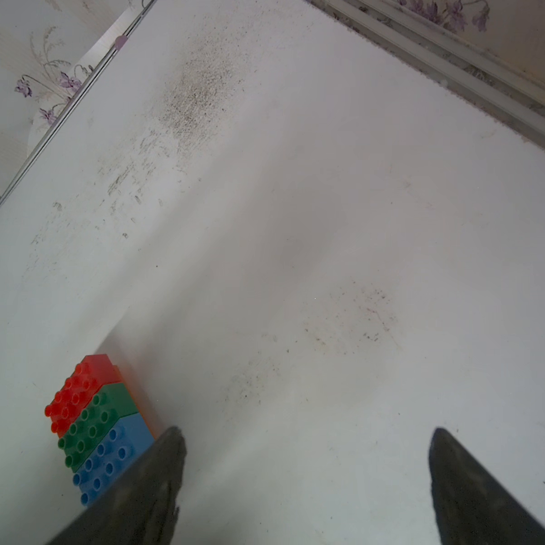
To sit at the horizontal centre of the frame, the green brick at [111, 403] should move right.
camera-frame move from the green brick at [111, 403] to the blue lego brick at [129, 439]: 1 inch right, 1 inch down and 1 inch back
